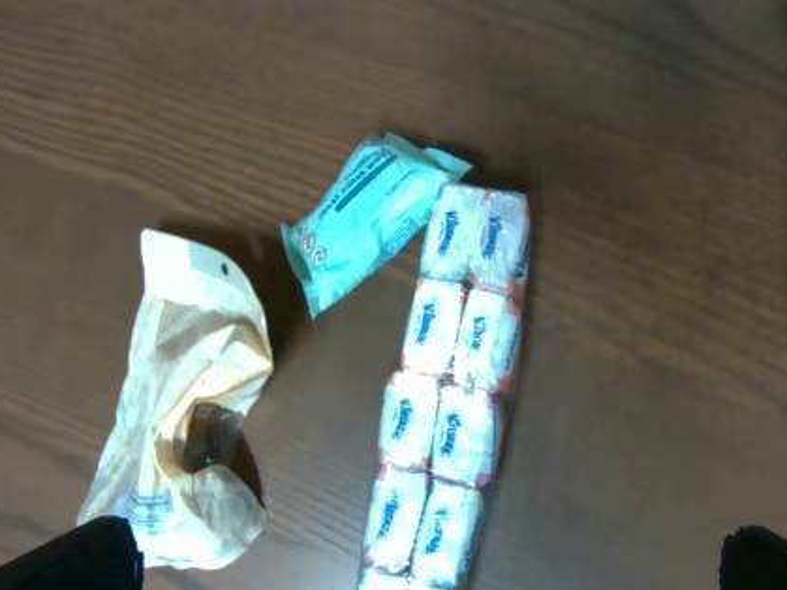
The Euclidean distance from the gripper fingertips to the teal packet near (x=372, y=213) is 11.8 inches.
